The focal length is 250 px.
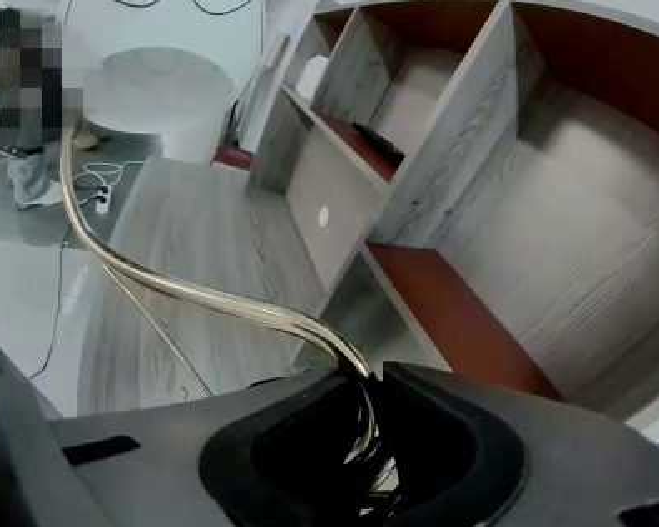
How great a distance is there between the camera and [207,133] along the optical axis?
1.222m

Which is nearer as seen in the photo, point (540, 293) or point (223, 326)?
point (540, 293)

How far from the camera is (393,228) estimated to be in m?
0.265

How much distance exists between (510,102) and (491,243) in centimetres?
16.5

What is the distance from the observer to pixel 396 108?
410 millimetres

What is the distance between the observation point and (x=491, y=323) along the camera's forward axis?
0.243m

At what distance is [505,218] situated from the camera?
9.63 inches

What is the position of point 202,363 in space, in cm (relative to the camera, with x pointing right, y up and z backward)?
(-20.2, -15.7, -38.2)

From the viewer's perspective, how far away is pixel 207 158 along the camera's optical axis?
51.95 inches

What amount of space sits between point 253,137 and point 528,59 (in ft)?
4.988

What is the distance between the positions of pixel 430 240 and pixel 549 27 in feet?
0.881

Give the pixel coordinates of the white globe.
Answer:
[167, 14]

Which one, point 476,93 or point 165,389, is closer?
point 476,93

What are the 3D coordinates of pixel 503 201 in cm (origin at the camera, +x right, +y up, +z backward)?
(20.3, 7.1, -24.5)

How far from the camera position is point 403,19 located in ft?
0.889

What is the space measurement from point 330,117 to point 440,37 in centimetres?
24.5

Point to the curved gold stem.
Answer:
(183, 285)

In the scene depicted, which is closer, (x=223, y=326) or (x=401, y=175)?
(x=401, y=175)

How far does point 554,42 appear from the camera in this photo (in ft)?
0.375
